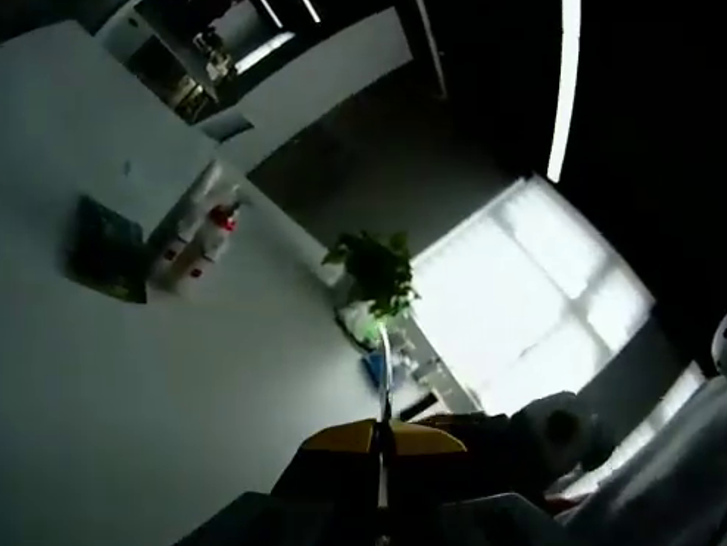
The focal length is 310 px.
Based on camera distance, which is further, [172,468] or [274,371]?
[274,371]

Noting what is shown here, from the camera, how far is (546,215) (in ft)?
8.068

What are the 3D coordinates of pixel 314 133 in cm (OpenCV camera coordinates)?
(-63.5, -174.9, 361.8)

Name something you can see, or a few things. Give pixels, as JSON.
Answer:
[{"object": "bright window", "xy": [524, 296]}]

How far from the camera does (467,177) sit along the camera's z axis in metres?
2.802

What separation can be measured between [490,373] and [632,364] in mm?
1268

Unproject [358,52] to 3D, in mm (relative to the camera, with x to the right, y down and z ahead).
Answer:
(-83, -2105, 2445)

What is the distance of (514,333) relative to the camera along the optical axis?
223.9 centimetres

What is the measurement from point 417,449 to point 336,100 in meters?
3.259

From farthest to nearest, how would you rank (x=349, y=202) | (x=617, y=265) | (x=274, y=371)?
(x=349, y=202), (x=617, y=265), (x=274, y=371)

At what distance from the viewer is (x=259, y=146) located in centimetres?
277.8

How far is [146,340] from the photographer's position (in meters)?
0.286

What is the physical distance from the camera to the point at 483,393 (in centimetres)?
216.3

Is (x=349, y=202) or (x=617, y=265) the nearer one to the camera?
(x=617, y=265)

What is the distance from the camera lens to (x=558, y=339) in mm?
2086

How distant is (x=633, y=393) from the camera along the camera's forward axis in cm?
167.0

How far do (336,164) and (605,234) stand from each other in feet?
9.330

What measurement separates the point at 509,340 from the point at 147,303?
2.431m
